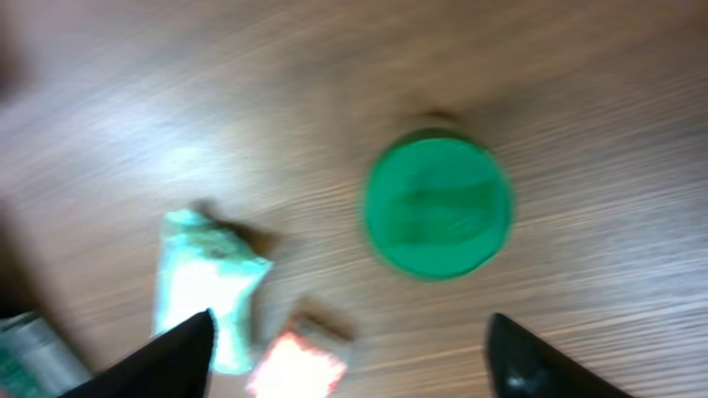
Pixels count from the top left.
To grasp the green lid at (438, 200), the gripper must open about 63 millimetres.
